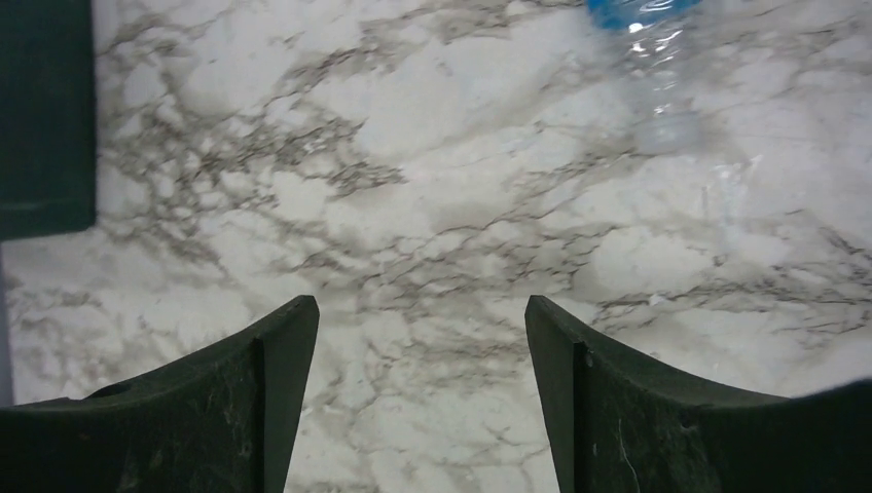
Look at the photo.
Quick check: width of the white cap? (in metres) -> Something like 0.022 meters.
How distant is the bottle at pixel (649,26) from the white cap at pixel (664,134)? (in metres) -> approx 0.065 meters
